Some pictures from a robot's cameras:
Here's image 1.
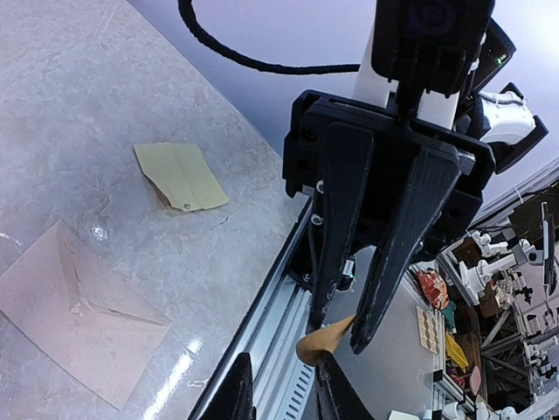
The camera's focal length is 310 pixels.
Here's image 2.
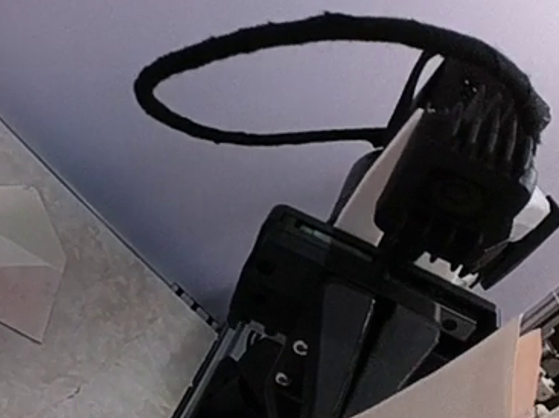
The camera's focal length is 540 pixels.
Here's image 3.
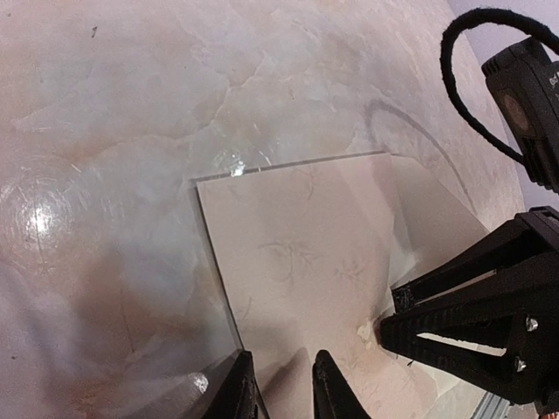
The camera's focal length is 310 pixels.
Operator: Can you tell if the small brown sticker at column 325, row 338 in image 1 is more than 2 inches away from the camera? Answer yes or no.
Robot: Yes
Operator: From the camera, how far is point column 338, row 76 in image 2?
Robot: 25.8 inches
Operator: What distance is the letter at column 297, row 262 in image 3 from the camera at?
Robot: 4.6 inches
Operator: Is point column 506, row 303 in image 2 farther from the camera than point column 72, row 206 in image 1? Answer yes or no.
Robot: Yes
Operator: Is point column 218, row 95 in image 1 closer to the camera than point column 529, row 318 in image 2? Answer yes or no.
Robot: Yes
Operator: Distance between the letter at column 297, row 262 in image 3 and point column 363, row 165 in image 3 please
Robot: 2.5 inches
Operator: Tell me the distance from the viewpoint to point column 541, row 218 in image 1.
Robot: 19.2 inches
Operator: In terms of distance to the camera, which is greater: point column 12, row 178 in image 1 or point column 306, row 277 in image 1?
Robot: Point column 306, row 277 in image 1
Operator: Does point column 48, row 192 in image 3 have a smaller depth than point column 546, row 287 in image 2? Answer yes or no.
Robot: Yes
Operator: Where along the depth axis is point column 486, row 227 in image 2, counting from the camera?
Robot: 5.7 inches
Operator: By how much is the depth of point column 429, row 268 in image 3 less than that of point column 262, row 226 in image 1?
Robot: 12.8 inches
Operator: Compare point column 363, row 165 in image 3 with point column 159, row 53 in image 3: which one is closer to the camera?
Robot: Point column 159, row 53 in image 3
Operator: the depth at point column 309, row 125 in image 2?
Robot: 26.7 inches
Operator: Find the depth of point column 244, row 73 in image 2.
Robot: 26.5 inches
